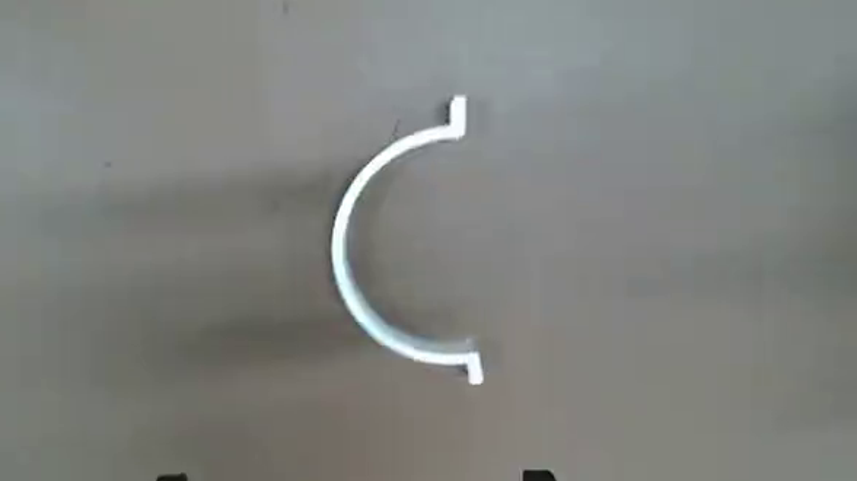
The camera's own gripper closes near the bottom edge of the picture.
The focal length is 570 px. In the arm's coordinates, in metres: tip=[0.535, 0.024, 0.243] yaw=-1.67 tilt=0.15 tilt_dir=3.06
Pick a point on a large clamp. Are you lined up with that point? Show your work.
Large clamp: pixel (341, 249)
Spot straight below the gripper: (380, 266)
Error right in the image ~ -0.024 m
Error up in the image ~ 0.014 m
Image right, in the arm's axes = (cos(yaw), sin(yaw)) = (cos(-1.67), sin(-1.67)) = (-0.099, -0.995)
Image up, in the arm's axes = (-sin(yaw), cos(yaw)) = (0.995, -0.099)
Move = error right * image right + error up * image up = -0.024 * (-0.099, -0.995) + 0.014 * (0.995, -0.099) = (0.016, 0.022) m
New position = tip + move = (0.535, 0.024) + (0.016, 0.022) = (0.551, 0.046) m
Distance to move = sqrt(0.016**2 + 0.022**2) = 0.027 m
Lined up (within 0.02 m)? 0.027 >= 0.02, so no
